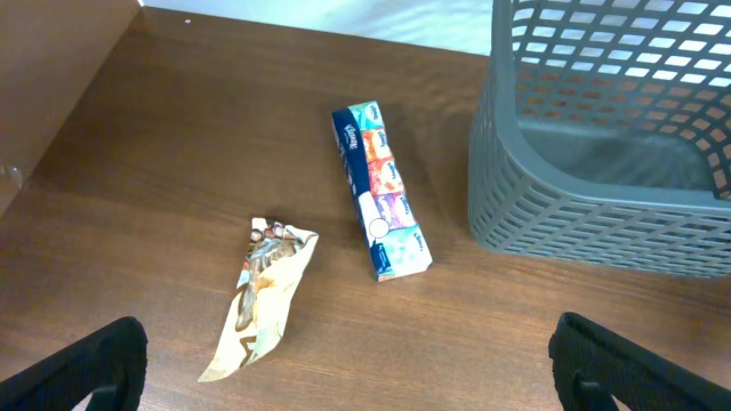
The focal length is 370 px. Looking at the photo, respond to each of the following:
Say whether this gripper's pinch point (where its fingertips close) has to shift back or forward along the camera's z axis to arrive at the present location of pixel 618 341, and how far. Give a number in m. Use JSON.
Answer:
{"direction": "back", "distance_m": 0.018}

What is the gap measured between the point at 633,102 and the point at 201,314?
0.687m

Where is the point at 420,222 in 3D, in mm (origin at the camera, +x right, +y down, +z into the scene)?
(80, 23, 555)

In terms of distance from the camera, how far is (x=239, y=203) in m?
0.564

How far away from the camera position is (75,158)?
59.5cm

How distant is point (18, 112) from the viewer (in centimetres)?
54.8

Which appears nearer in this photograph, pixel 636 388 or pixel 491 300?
pixel 636 388

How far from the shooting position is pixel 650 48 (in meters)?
0.464

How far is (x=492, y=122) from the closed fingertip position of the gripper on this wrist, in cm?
26.0

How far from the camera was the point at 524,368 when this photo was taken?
1.549ft

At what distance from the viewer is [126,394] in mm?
81

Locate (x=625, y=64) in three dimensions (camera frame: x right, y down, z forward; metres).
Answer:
(0.344, -0.189, 0.489)

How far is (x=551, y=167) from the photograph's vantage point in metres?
0.273

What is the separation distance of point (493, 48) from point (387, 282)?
1.054 ft

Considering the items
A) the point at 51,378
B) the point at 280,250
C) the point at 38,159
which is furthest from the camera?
the point at 38,159

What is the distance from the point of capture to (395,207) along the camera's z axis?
0.499 metres

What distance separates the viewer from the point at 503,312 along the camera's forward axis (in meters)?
0.501

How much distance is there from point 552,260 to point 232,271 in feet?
1.495

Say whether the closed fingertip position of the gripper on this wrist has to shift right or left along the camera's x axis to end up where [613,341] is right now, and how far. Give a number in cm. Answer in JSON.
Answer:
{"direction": "right", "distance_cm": 5.3}

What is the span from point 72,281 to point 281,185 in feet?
1.038

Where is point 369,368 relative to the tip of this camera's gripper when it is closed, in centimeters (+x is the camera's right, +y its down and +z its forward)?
(0.4, 17.2, 37.5)

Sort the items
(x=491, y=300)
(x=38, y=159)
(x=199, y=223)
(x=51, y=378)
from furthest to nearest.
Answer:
(x=38, y=159)
(x=199, y=223)
(x=491, y=300)
(x=51, y=378)

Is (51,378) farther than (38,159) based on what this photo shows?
No

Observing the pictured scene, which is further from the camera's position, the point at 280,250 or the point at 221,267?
the point at 221,267

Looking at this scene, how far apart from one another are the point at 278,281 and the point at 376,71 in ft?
1.387

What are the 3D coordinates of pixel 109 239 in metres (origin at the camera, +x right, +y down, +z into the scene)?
(-0.378, 0.048, 0.538)

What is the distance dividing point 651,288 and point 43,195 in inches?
35.84
